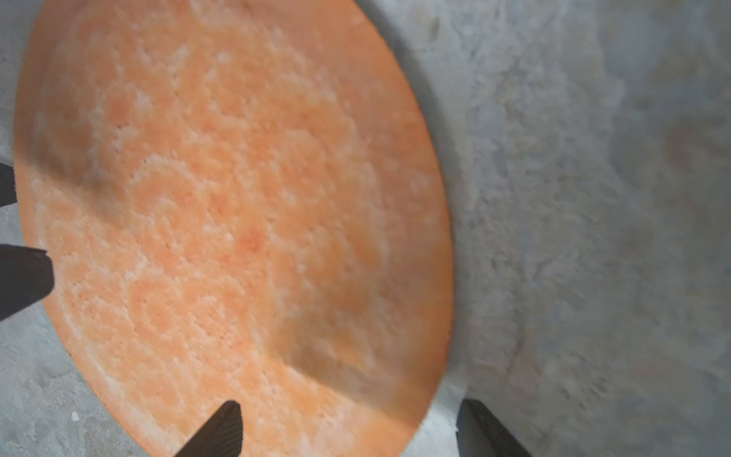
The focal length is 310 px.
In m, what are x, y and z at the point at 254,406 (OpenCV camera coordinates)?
(-0.045, 0.067, 0.122)

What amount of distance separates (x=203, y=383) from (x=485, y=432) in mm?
113

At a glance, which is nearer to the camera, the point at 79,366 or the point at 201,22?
the point at 201,22

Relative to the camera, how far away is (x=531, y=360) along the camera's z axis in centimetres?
8.8

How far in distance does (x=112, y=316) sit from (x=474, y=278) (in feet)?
0.54

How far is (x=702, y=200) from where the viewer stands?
0.233 ft

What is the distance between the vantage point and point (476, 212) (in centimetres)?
8.6

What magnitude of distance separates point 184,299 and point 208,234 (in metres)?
0.03

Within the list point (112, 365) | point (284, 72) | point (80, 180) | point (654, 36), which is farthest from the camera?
point (112, 365)

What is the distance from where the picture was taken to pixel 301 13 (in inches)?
3.44

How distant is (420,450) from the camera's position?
106 mm

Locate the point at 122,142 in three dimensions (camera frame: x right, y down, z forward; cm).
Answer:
(-9.5, -3.1, 11.6)

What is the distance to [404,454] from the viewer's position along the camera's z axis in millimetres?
108

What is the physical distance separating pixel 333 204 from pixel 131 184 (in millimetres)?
87

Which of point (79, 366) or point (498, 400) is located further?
point (79, 366)

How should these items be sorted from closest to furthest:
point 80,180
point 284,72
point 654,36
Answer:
point 654,36
point 284,72
point 80,180

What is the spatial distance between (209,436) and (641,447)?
0.362 ft

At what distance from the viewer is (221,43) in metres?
0.09

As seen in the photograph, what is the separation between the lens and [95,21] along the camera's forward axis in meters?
0.11

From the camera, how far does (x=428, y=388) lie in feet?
0.32

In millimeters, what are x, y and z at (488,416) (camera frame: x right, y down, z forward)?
(33, 47, 83)

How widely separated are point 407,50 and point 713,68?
6.3cm

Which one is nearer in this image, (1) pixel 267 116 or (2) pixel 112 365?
(1) pixel 267 116
